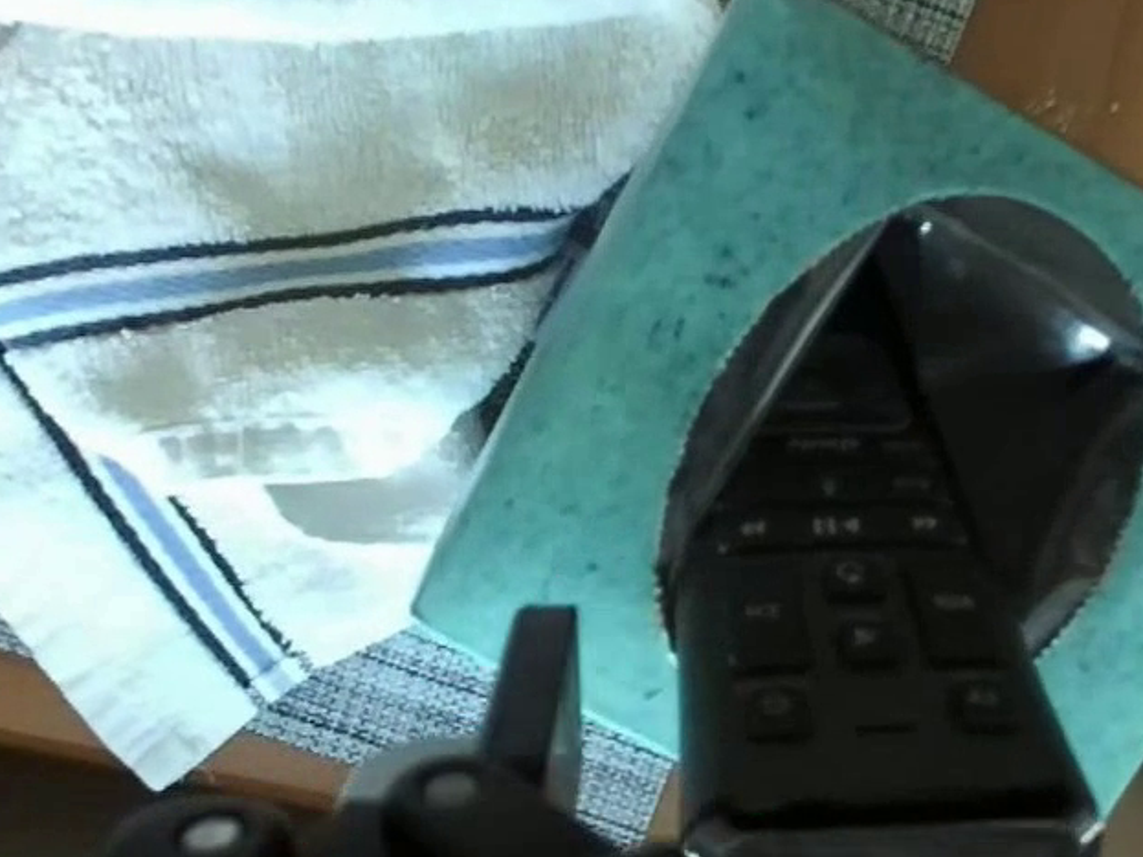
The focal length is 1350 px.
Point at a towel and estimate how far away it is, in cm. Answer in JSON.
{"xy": [158, 101], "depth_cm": 28.1}
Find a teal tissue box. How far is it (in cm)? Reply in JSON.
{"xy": [826, 133], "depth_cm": 19.1}
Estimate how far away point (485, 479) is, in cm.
20.2
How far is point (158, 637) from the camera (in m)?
0.320
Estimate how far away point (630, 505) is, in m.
0.200
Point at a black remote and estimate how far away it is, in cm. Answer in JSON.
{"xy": [892, 812], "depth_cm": 15.8}
